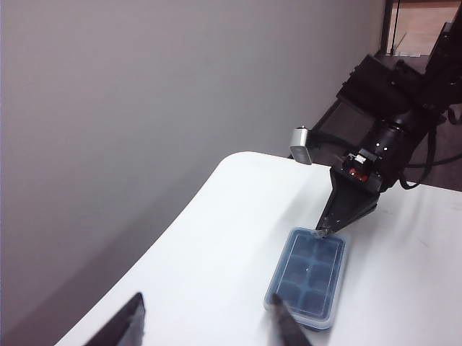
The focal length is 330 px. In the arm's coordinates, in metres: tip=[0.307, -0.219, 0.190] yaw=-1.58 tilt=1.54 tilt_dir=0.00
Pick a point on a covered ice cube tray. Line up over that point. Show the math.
Covered ice cube tray: at (307, 277)
Spot straight below the gripper: below the picture
Gap right in the picture: about 0.041 m
Gap up in the picture: about 0.188 m
Picture right, in the arm's axes = (cos(yaw), sin(yaw)) = (cos(-1.58), sin(-1.58)) = (-0.009, -1.000)
Picture up, in the arm's axes = (-sin(yaw), cos(yaw)) = (1.000, -0.009)
Move = gap right * picture right + gap up * picture up = 0.041 * (-0.009, -1.000) + 0.188 * (1.000, -0.009) = (0.188, -0.043) m
Goal = tip + move = (0.307, -0.219) + (0.188, -0.043) = (0.495, -0.262) m
Distance to move = sqrt(0.188^2 + (-0.043)^2) = 0.193 m
Lined up to begin with (within 0.02 m)? 0.193 >= 0.02, so no
